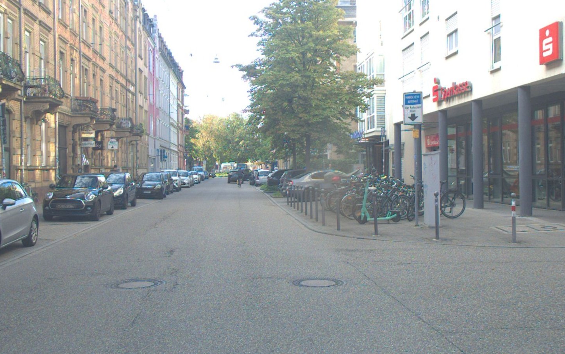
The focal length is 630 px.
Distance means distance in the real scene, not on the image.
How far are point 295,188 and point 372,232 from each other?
11322 millimetres

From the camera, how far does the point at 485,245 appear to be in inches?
484

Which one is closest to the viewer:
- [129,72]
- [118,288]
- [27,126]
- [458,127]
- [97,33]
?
[118,288]

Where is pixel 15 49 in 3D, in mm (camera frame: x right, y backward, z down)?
(-11101, -25843, -5030)

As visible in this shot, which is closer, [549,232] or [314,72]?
[549,232]

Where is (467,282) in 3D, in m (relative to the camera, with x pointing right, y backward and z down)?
(2.36, -8.16, 1.29)

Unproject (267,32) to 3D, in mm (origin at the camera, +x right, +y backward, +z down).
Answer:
(-905, -36405, -7959)

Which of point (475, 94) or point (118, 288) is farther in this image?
point (475, 94)

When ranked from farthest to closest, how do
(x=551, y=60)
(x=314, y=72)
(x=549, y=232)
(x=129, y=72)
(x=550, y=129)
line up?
(x=129, y=72), (x=314, y=72), (x=550, y=129), (x=551, y=60), (x=549, y=232)

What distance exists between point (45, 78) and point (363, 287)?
1038 inches

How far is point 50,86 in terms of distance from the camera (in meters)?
26.7

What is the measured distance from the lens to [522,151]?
53.8ft

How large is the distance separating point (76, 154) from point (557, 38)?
28381mm

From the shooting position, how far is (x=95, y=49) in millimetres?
41400

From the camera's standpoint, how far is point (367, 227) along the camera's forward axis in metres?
15.6

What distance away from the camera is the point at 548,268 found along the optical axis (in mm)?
9404

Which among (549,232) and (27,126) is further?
(27,126)

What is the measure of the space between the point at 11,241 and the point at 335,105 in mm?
24418

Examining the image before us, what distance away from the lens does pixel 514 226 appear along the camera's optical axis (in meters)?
14.5

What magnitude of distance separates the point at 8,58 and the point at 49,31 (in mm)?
9209

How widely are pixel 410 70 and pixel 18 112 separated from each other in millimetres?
16471

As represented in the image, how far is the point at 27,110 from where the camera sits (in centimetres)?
2679

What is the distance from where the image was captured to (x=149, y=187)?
35.9 metres
